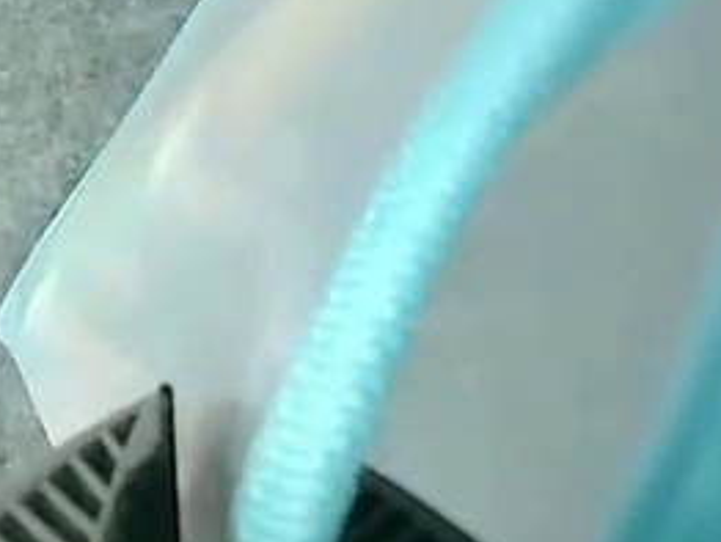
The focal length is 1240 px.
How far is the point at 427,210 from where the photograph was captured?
0.103 meters

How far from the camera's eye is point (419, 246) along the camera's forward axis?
0.103 metres

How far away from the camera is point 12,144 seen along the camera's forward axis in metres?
0.281

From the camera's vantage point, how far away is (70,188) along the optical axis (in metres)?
0.275

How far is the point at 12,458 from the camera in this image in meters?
0.269

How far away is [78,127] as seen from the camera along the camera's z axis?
0.276 metres

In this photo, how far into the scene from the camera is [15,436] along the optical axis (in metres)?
0.270
